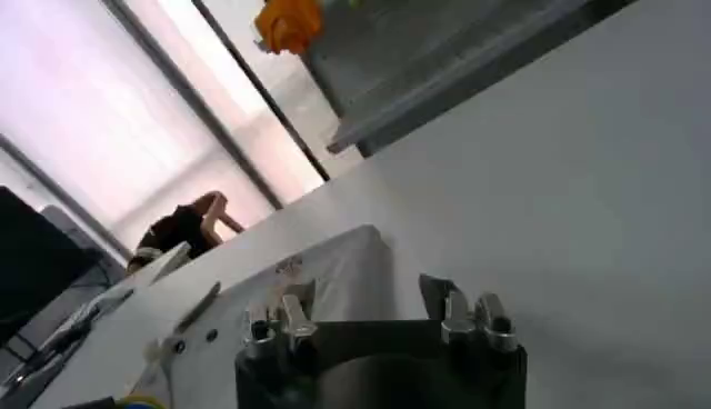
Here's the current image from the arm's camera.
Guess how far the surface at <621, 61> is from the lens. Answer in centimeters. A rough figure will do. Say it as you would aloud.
thirty-six centimetres

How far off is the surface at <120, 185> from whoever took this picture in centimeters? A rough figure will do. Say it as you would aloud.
two hundred twenty-one centimetres

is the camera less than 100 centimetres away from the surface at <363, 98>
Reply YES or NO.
NO

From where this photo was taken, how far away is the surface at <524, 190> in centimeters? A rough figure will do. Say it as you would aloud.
twenty-nine centimetres

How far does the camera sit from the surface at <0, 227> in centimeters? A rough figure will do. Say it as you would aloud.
one hundred centimetres

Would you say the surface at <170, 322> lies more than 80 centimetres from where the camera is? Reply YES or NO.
NO

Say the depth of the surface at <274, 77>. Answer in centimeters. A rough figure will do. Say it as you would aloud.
one hundred sixty-nine centimetres

